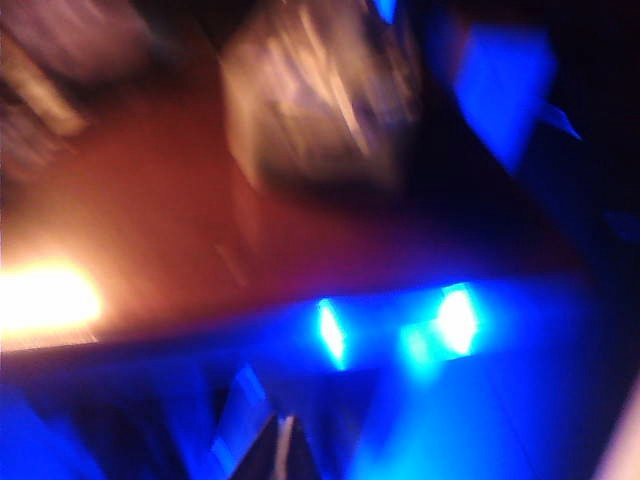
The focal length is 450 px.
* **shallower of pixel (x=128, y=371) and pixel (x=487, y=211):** pixel (x=128, y=371)
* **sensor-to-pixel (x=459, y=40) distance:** 66.5 centimeters
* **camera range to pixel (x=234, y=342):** 30.4 centimeters
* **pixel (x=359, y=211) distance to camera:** 39.3 centimeters
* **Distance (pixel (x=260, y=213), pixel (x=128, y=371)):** 15.7 centimeters
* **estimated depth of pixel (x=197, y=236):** 36.1 centimeters
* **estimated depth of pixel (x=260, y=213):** 38.5 centimeters
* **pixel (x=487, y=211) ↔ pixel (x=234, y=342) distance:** 24.6 centimeters
